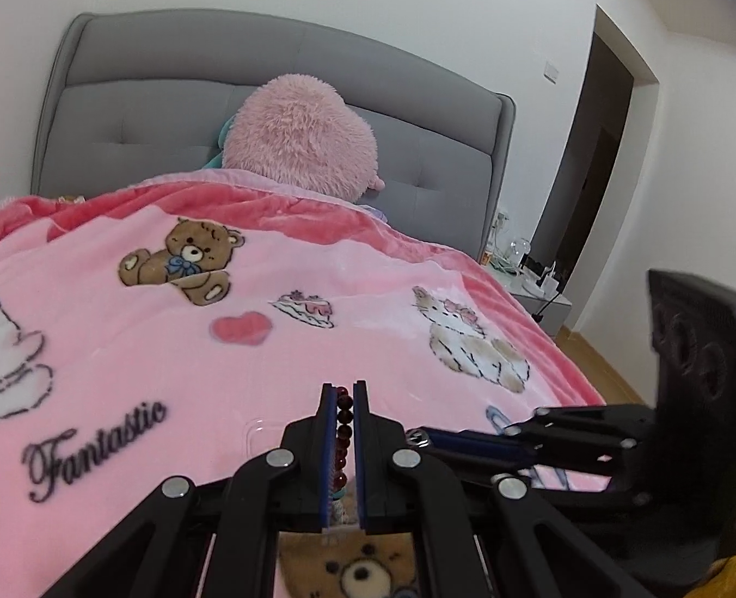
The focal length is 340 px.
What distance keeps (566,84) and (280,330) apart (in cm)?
166.9

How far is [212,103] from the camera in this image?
0.72 m

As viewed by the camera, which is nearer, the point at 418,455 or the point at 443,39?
the point at 418,455

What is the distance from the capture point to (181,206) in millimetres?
526

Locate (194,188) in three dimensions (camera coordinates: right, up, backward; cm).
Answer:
(-32.9, 21.7, -55.7)

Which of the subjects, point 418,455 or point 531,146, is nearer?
point 418,455

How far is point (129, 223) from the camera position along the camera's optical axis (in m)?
0.45

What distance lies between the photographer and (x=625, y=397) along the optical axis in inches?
63.97

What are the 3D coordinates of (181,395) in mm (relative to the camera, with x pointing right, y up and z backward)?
(-182, -93, -282)

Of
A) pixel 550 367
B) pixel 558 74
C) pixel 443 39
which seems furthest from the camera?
pixel 558 74

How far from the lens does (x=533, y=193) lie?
1.37 metres

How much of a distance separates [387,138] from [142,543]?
3.373ft

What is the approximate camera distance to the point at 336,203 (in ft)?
2.50

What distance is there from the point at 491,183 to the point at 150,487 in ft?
4.03

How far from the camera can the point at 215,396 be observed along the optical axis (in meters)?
0.30

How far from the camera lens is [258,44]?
703 millimetres

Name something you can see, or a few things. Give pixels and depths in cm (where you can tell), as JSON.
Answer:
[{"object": "dark red bead bracelet", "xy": [343, 428]}, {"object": "nightstand", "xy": [539, 292], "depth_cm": 117.6}, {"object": "doorway", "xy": [599, 178], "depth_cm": 320.8}, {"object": "grey headboard", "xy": [147, 112], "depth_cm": 65.4}, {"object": "clear plastic box", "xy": [258, 433]}, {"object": "fluffy pink pillow", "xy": [299, 140], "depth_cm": 70.0}]

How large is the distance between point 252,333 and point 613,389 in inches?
86.80
